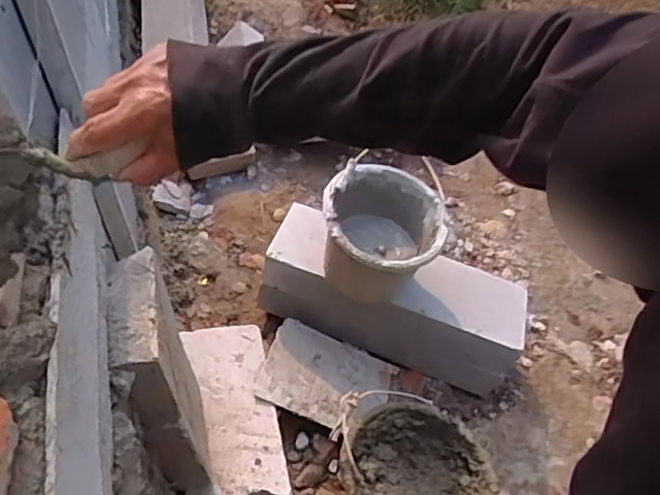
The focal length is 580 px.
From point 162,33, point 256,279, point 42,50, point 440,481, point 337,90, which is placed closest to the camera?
point 337,90

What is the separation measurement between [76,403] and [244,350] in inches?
29.60

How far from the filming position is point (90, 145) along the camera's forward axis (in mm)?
402

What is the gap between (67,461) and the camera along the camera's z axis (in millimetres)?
461

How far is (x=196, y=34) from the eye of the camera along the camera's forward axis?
1.960 meters

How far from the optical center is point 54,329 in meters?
0.501

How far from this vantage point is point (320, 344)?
4.307ft

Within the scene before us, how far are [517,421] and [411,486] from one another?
35.8cm

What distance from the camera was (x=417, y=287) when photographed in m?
1.244

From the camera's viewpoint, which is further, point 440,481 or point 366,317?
point 366,317

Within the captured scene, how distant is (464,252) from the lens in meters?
1.631

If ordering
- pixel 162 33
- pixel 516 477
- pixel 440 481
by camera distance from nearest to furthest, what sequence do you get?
pixel 440 481, pixel 516 477, pixel 162 33

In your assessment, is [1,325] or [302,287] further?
[302,287]

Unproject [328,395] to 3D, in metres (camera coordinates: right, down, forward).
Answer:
(-0.003, 0.318, 1.248)

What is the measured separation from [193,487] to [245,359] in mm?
287

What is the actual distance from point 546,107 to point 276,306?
1084mm

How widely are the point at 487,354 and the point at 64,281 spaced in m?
0.952

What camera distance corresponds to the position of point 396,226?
4.289ft

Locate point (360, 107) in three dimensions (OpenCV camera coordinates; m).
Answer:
(0.020, -0.093, 0.386)

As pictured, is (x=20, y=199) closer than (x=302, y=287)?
Yes

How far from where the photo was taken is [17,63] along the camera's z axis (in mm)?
606

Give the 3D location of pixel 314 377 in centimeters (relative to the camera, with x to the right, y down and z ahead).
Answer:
(-3.5, 28.3, 125.7)

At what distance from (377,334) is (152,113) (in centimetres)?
99.6
